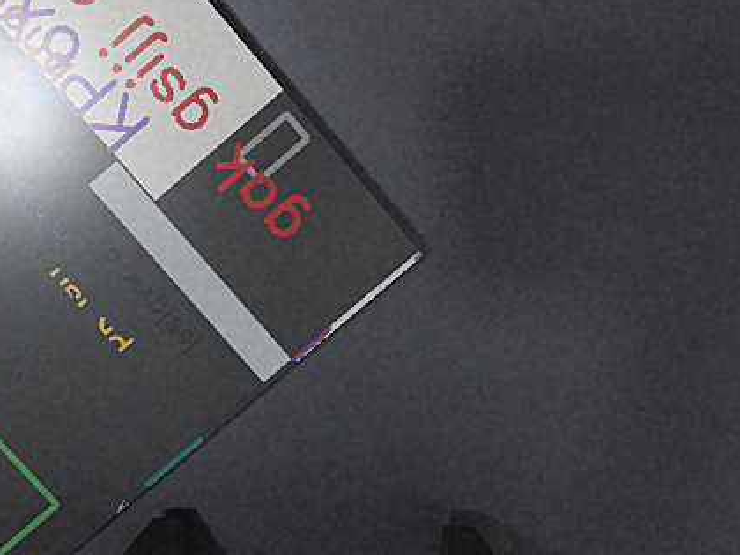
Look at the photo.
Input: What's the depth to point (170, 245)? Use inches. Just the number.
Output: 5
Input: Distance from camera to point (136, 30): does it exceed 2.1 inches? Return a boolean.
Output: True
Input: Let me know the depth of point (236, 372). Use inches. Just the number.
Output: 5
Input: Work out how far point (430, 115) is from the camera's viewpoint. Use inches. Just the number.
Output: 5
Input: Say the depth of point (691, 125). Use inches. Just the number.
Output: 5
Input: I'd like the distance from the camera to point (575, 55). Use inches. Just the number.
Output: 5
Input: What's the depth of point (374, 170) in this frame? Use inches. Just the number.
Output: 5
